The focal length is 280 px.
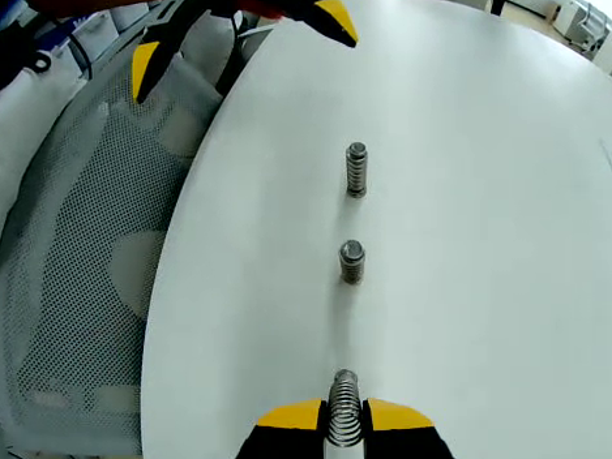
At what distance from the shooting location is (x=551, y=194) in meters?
0.207

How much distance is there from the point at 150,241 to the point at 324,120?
226 millimetres

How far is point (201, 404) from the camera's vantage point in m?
0.183

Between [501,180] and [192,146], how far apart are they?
0.348 m

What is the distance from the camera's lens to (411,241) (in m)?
0.211

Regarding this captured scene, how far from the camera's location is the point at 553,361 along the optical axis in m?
0.144

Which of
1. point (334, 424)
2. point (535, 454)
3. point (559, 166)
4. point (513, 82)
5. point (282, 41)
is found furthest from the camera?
point (282, 41)

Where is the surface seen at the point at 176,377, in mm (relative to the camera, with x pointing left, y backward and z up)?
(118, -195, -121)

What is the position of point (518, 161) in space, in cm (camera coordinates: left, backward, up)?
(-22.4, -22.9, 8.6)

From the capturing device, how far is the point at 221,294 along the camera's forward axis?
8.61 inches

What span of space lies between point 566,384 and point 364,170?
26.6 cm

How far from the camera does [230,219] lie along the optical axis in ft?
0.806

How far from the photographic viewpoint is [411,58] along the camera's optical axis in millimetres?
320

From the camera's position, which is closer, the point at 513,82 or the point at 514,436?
the point at 514,436

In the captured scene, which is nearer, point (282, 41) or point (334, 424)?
point (334, 424)

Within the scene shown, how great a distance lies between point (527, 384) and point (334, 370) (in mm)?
166

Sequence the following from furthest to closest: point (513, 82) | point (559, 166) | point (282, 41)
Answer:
point (282, 41) > point (513, 82) > point (559, 166)

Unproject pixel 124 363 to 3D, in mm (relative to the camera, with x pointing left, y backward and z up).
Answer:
(192, -212, -123)

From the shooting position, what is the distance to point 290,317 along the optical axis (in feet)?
0.662

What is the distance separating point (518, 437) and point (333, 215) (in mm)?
255

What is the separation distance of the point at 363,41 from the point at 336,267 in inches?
14.20

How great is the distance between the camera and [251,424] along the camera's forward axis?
0.172 metres

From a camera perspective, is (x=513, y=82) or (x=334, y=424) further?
(x=513, y=82)
